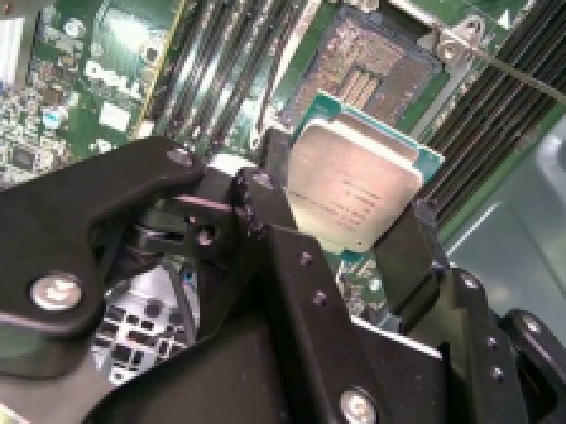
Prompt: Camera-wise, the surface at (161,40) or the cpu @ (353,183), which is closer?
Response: cpu @ (353,183)

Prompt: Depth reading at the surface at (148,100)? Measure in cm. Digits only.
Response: 18

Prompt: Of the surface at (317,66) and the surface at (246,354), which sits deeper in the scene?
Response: surface at (317,66)

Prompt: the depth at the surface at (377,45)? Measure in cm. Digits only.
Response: 19

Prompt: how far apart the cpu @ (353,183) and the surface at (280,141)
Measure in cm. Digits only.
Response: 3

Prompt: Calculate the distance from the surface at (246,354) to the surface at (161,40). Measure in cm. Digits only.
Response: 17

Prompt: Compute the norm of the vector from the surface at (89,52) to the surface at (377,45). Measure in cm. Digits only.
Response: 13

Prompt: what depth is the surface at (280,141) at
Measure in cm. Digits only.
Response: 14

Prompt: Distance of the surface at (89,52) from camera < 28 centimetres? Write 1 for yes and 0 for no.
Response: 1

